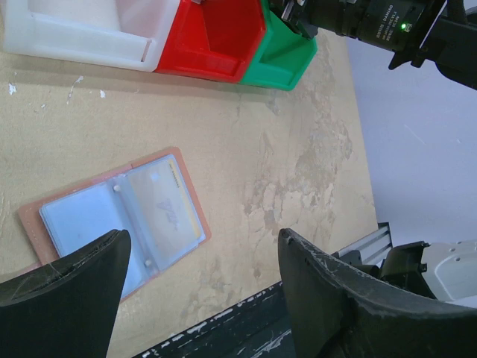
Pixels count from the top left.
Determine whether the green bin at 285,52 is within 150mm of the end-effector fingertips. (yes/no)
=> No.
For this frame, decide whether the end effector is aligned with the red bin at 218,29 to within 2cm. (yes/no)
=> No.
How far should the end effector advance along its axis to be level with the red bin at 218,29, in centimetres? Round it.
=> 31cm.
